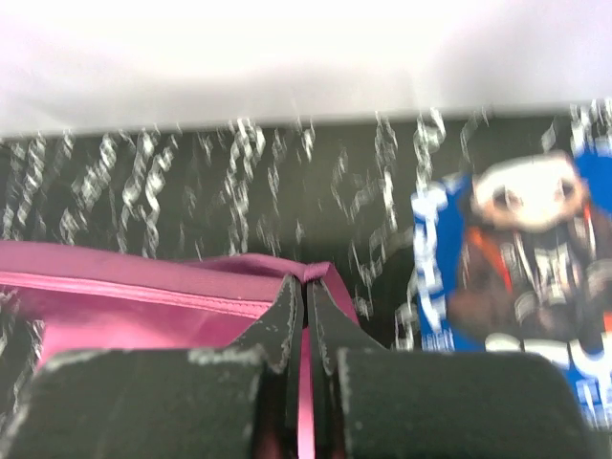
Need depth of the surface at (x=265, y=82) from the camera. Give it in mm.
364 millimetres
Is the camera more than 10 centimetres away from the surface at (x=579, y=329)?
yep
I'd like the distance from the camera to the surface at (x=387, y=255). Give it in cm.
37.0 centimetres
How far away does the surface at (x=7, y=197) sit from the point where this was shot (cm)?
60.9 centimetres
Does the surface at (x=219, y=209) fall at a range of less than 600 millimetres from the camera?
yep
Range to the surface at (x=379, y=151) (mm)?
396 millimetres
